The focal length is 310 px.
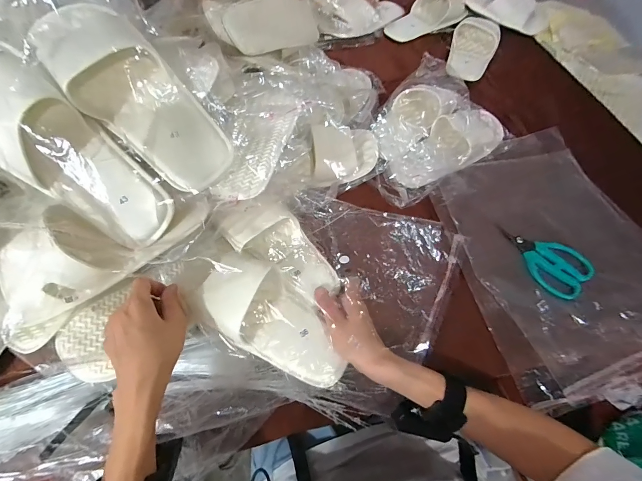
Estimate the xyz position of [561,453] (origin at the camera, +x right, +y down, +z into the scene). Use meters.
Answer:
(0.226, 0.202, 0.295)

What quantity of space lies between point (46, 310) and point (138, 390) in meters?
0.158

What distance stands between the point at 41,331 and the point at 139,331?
147 millimetres

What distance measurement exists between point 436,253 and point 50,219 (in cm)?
46.8

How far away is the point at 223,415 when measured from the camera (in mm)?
364

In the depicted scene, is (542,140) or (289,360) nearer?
(289,360)

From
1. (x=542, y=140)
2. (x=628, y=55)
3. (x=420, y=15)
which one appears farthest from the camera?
(x=628, y=55)

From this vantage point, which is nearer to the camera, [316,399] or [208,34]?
[316,399]

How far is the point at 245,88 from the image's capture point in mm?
451

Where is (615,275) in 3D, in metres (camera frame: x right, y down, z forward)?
(0.444, 0.053, 0.483)

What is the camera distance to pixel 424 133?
0.574m

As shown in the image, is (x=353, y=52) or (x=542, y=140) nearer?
(x=542, y=140)

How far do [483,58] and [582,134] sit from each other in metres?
0.282

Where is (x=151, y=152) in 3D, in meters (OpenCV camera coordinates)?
(-0.194, -0.100, 0.345)

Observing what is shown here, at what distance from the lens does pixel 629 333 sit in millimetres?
435

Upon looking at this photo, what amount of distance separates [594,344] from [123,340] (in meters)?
0.578

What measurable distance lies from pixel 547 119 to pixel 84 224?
84.3 centimetres

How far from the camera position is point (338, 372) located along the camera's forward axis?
34.5 cm

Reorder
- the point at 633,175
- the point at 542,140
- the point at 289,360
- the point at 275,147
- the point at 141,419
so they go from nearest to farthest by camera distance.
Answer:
the point at 141,419, the point at 289,360, the point at 275,147, the point at 542,140, the point at 633,175

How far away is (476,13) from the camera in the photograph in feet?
2.660

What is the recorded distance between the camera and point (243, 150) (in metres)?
0.394

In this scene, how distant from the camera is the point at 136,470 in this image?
0.839ft

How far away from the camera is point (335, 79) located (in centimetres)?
58.4
